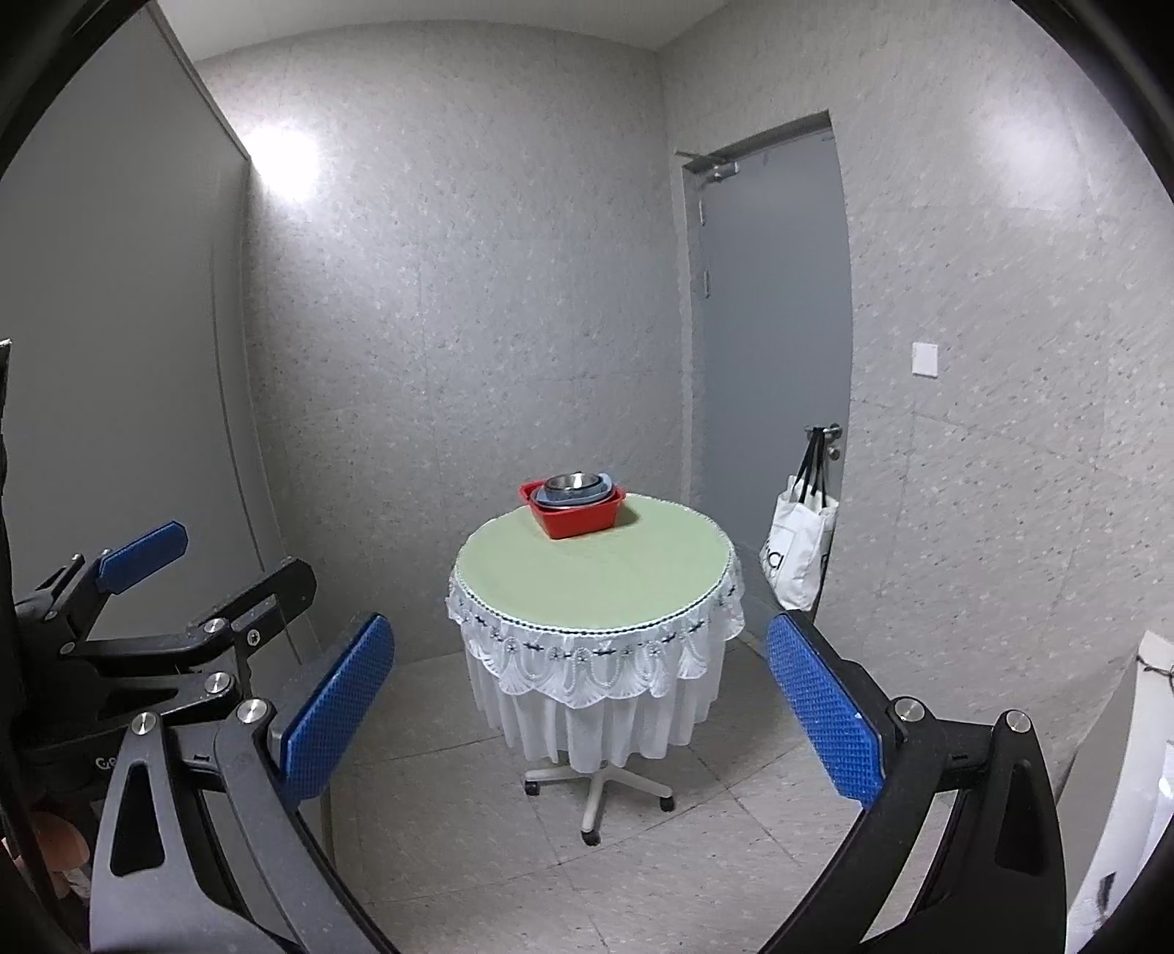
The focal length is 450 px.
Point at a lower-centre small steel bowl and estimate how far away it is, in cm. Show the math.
Position in the image: (577, 485)
Opposite edges: (545, 490), (602, 481)
Apparent size = sqrt((602 - 545)^2 + (490 - 481)^2) = 58 px
Actual size: about 13.0 cm
Depth = focal length * actual size / apparent size = 450 * 13.0 / 58 = 100.9 cm
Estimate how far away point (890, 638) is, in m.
1.072
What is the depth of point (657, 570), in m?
0.845
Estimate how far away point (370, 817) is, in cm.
99.3
